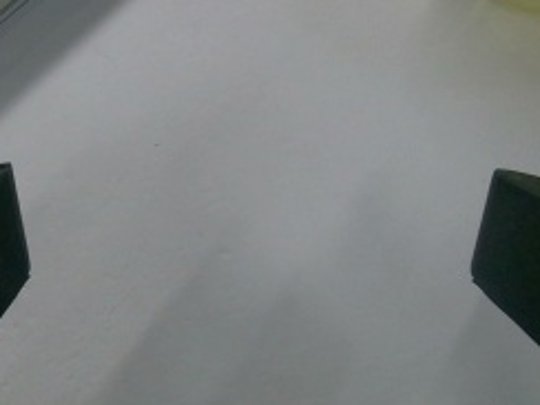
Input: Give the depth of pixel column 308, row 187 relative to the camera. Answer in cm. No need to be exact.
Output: Estimated at 15 cm.
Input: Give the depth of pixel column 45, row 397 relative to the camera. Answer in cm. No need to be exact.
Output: Estimated at 13 cm.
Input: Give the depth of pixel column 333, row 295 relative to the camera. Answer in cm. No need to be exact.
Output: Estimated at 14 cm.
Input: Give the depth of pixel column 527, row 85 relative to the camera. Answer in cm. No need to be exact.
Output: Estimated at 17 cm.
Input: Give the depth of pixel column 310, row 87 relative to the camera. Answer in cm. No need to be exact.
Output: Estimated at 17 cm.
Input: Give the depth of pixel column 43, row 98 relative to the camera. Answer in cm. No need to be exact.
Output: Estimated at 17 cm.
